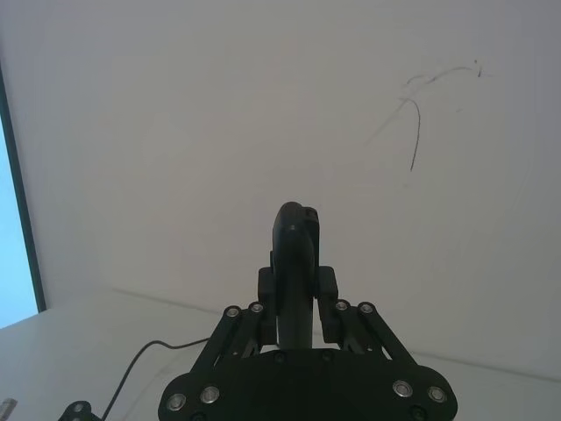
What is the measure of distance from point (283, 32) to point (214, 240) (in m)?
0.409

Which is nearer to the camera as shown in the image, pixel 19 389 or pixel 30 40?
pixel 19 389

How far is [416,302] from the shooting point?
1.900ft

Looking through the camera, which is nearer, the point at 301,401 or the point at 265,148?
the point at 301,401

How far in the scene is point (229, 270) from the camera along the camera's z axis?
28.29 inches

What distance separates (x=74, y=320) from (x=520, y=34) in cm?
91.6

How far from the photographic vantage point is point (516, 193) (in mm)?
483

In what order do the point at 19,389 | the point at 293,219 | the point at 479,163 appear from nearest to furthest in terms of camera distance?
the point at 293,219 < the point at 479,163 < the point at 19,389

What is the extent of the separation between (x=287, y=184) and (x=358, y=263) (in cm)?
18.6

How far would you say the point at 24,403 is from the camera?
0.511 metres

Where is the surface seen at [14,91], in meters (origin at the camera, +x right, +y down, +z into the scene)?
(-0.652, -0.289, 0.830)

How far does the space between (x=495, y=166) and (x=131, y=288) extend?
0.817 meters

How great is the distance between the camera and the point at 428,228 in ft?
1.773

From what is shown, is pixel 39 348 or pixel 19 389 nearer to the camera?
pixel 19 389

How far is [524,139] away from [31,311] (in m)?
1.328

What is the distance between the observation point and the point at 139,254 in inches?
31.90

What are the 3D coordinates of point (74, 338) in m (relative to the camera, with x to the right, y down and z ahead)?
(-0.400, 0.248, 0.658)

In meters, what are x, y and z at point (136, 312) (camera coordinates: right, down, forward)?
(-0.317, 0.222, 0.745)

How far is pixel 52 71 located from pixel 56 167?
8.87 inches

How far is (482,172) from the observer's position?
0.492m

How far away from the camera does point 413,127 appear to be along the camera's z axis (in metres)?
0.513

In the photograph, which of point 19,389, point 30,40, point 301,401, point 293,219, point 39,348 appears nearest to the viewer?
point 301,401

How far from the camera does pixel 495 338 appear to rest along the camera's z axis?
0.544 meters
